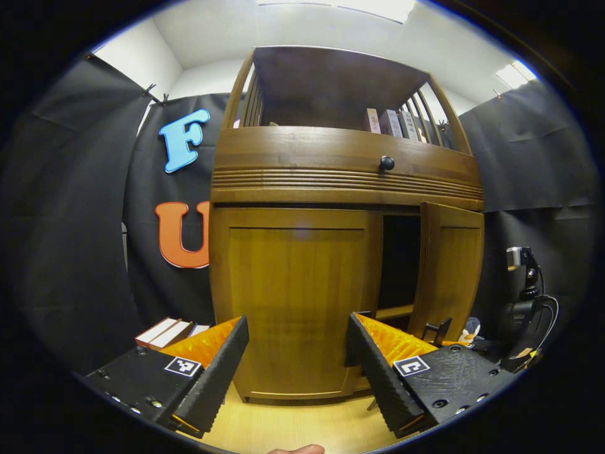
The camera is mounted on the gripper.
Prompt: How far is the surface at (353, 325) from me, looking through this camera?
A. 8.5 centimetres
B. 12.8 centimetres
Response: B

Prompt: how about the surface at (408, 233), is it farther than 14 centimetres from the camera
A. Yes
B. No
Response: A

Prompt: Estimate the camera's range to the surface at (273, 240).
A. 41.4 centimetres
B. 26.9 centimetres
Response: B

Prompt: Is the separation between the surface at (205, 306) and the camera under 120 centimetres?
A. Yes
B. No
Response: A

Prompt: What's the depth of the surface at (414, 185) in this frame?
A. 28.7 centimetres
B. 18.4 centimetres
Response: A

